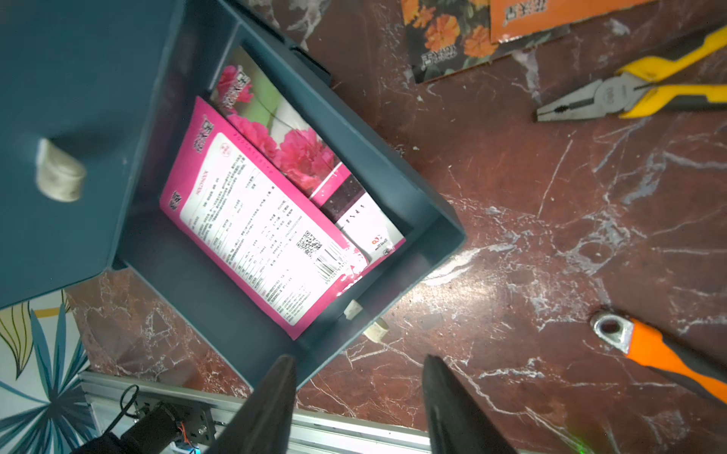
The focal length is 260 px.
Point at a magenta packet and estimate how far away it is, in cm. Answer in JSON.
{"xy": [231, 201], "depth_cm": 20.9}
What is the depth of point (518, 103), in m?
0.205
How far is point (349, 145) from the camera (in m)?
0.186
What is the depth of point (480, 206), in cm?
22.9
